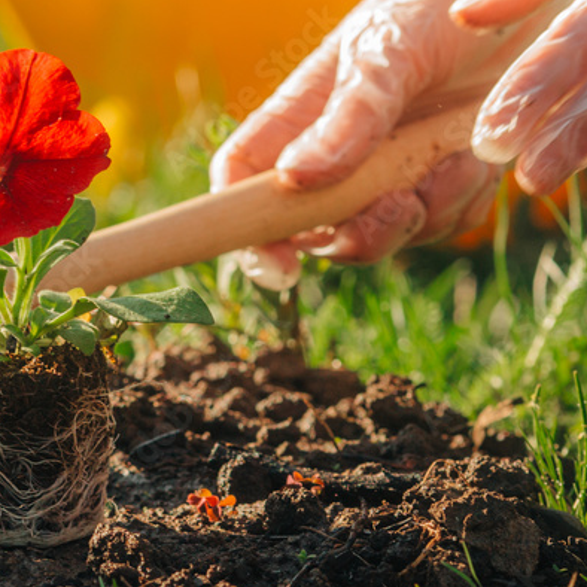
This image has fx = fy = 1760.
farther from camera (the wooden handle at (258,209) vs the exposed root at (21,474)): the wooden handle
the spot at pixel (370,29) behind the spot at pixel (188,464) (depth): 86 millimeters
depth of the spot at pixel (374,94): 629 millimeters
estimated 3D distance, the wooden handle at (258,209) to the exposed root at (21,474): 136 millimeters
